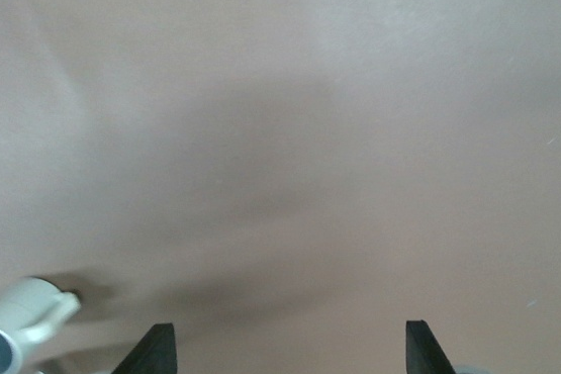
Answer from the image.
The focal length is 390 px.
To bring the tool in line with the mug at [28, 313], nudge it left.
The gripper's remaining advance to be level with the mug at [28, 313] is 10.9 inches.
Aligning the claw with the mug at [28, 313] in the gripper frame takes 12.7 inches to the left and 4.9 inches down.
